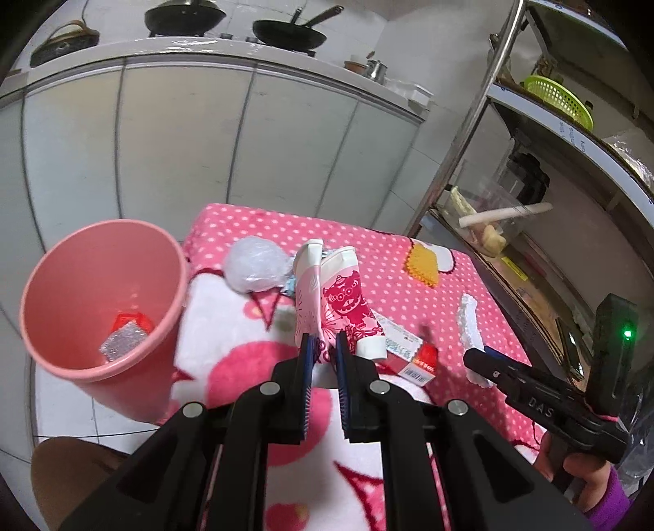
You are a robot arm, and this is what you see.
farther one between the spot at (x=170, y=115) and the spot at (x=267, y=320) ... the spot at (x=170, y=115)
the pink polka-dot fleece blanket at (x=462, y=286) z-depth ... 42.1 cm
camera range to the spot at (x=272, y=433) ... 6.4 cm
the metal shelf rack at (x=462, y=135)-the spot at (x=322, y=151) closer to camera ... the metal shelf rack at (x=462, y=135)
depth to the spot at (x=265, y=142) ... 72.7 cm
